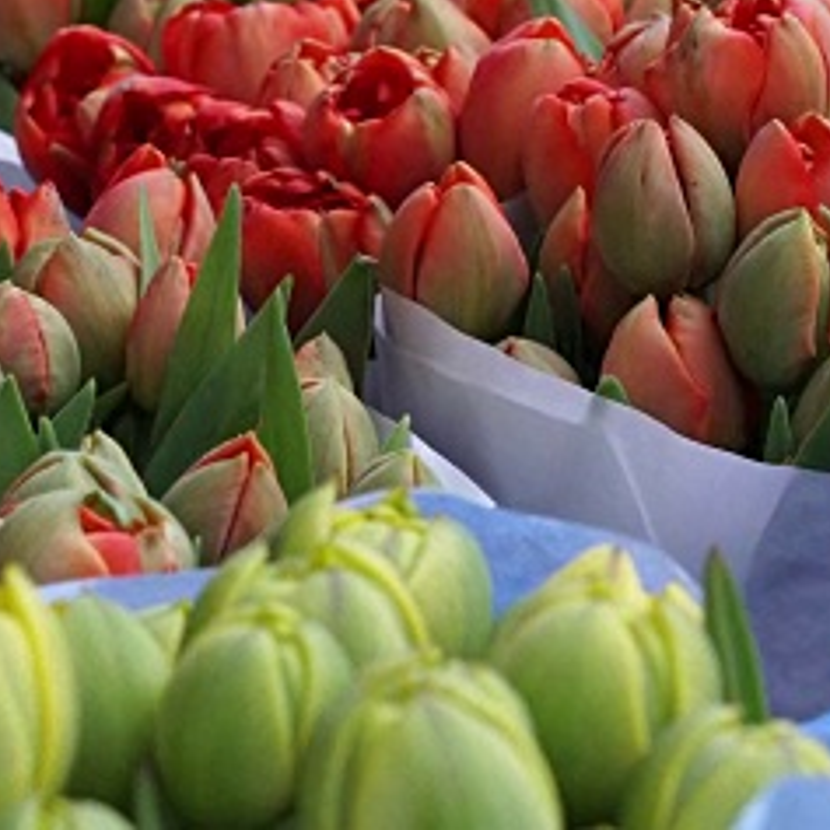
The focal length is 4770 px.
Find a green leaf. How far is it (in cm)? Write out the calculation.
Pixel: (204, 316)
Edges: (162, 443), (239, 190)
Apparent size = √((239 - 162)² + (443 - 190)²) = 264 px
Physical size ≈ 5.7 cm
Depth = focal length · physical size / apparent size = 4770 · 5.7 / 264 = 103.0 cm
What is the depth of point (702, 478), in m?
1.008
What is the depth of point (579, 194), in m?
1.073
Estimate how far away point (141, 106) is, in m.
1.173
